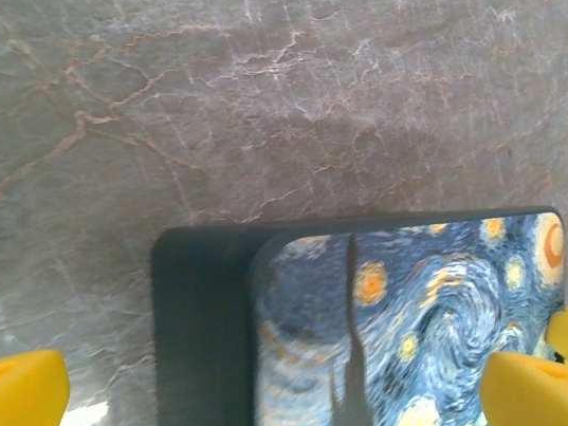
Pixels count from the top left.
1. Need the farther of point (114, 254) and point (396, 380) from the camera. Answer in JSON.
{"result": "point (114, 254)"}
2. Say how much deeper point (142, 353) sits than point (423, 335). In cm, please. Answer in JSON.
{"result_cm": 2.1}
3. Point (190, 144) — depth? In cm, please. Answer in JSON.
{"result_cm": 16.5}
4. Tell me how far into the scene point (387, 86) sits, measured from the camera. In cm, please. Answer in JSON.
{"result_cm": 23.7}
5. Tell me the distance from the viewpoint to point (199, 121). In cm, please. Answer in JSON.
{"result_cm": 16.8}
